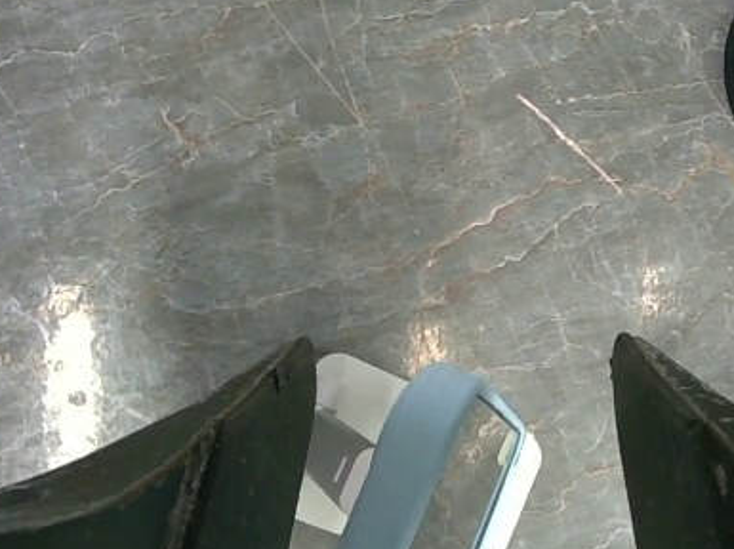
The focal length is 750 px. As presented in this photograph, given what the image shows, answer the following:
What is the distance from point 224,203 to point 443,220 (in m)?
0.091

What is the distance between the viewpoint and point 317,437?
0.301 m

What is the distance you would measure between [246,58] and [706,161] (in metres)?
0.227

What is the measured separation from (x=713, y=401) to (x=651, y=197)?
272 mm

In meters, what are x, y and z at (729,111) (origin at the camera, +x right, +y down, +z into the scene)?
(0.186, -0.084, 0.361)

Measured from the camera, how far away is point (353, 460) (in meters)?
0.301

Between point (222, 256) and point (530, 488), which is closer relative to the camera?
point (222, 256)

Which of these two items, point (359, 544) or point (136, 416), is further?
point (136, 416)

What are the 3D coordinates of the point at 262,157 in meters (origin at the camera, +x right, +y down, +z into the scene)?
(-0.041, -0.047, 0.304)

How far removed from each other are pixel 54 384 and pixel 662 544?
23.8 centimetres

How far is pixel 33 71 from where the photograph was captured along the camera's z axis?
0.284 m

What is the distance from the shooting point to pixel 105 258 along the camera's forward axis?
0.290m

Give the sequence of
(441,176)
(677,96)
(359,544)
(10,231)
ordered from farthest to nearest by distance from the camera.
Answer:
(677,96), (441,176), (10,231), (359,544)

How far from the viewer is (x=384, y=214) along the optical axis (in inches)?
12.43

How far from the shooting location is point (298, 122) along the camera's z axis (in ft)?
1.007

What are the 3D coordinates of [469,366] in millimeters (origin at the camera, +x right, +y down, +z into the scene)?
(45, 40, 325)

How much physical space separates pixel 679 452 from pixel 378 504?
0.183 ft

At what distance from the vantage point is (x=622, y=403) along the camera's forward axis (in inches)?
5.15

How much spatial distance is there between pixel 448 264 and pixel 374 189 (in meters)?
0.045

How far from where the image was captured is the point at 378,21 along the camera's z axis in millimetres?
315

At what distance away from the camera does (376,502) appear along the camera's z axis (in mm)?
131

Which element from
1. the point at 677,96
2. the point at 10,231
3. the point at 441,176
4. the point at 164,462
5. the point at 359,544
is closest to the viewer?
the point at 164,462

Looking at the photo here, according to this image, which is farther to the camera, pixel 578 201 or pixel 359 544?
pixel 578 201
